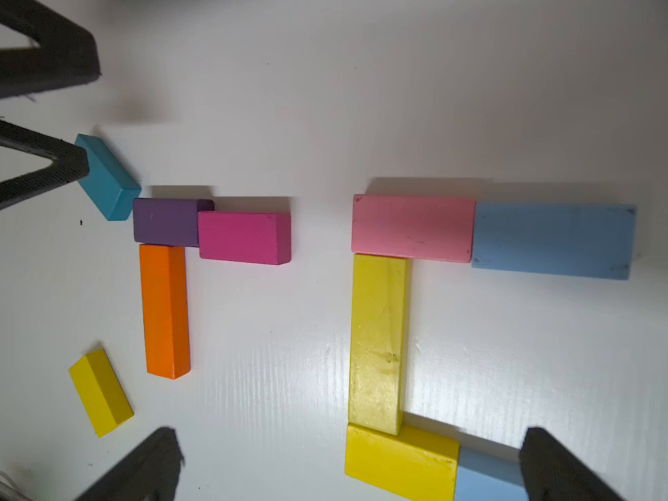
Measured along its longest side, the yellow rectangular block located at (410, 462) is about 5.8 centimeters.
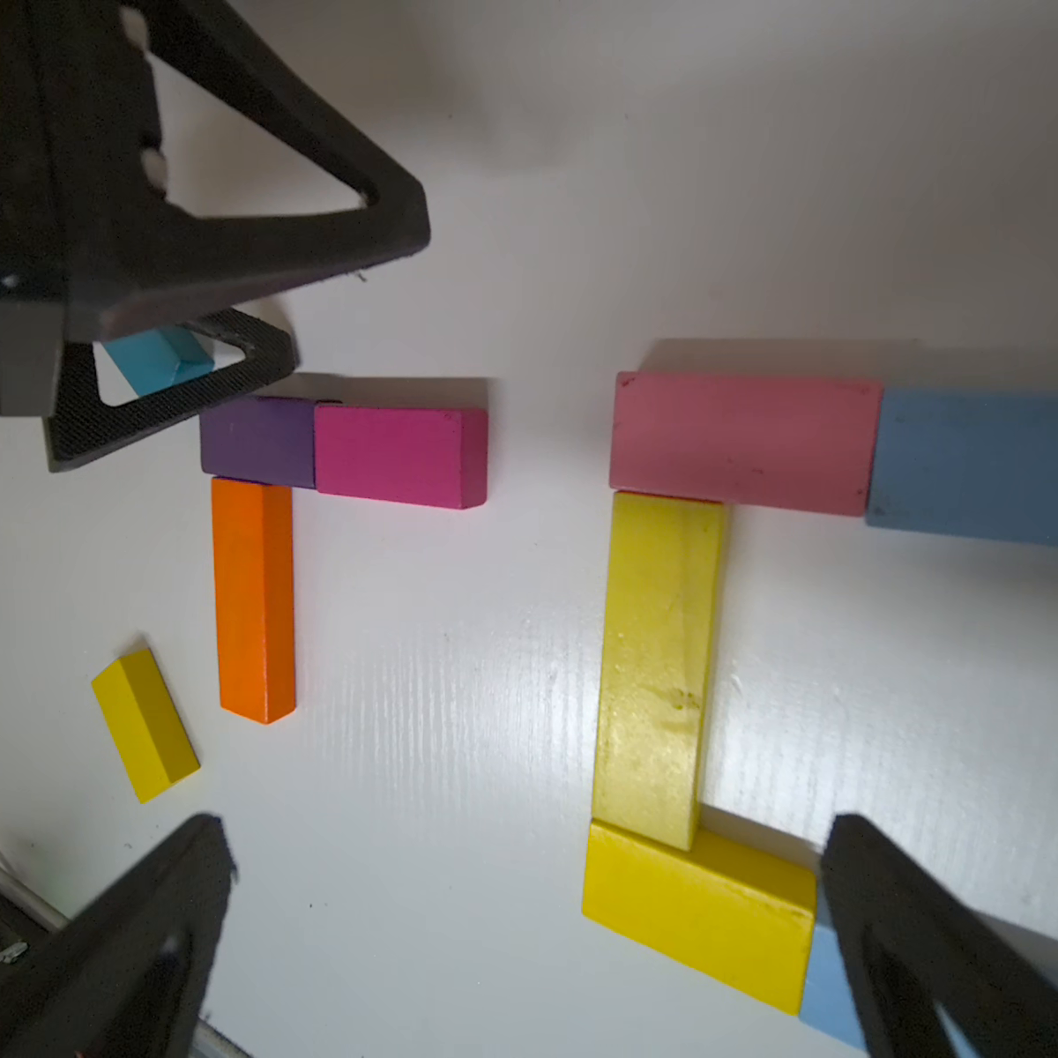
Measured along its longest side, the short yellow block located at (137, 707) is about 5.7 centimeters.
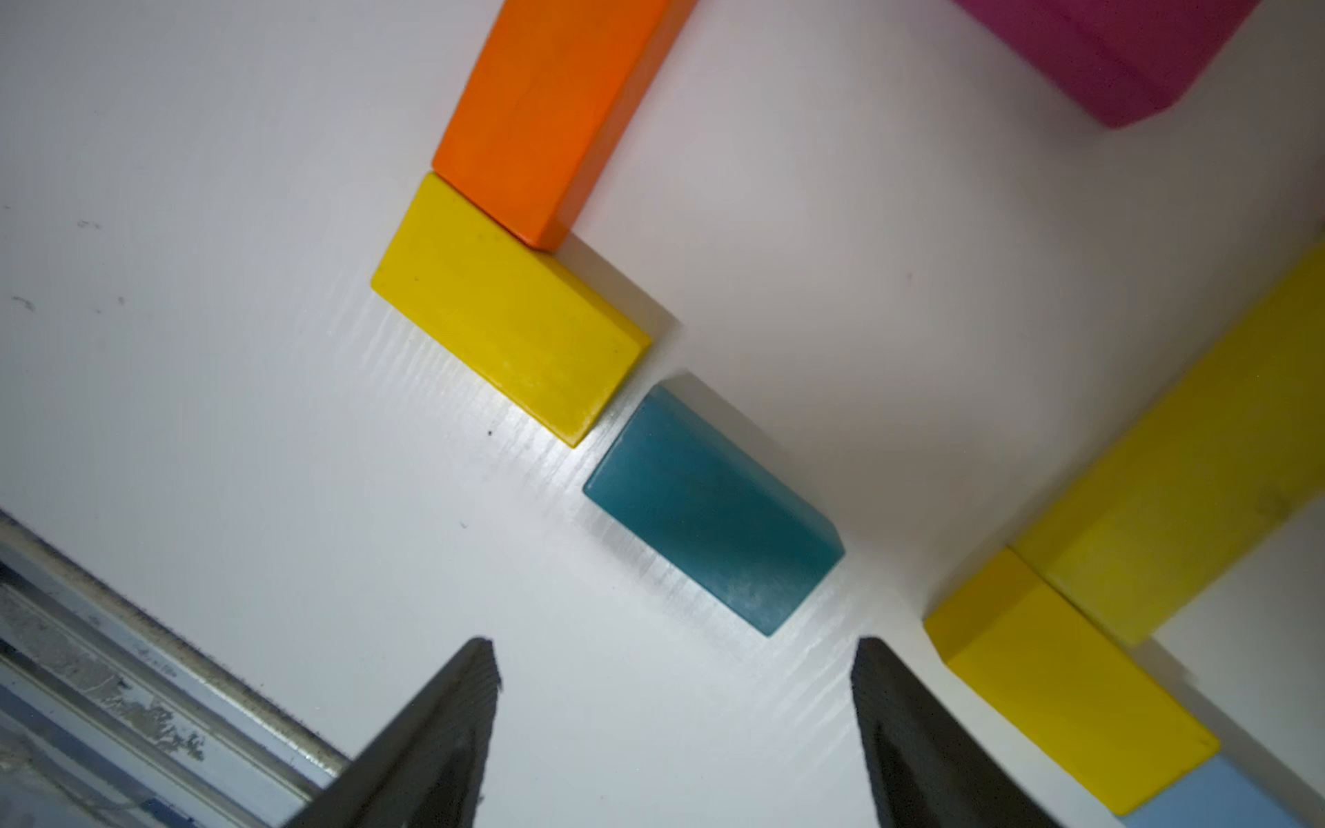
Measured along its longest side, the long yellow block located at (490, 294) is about 5.9 centimeters.
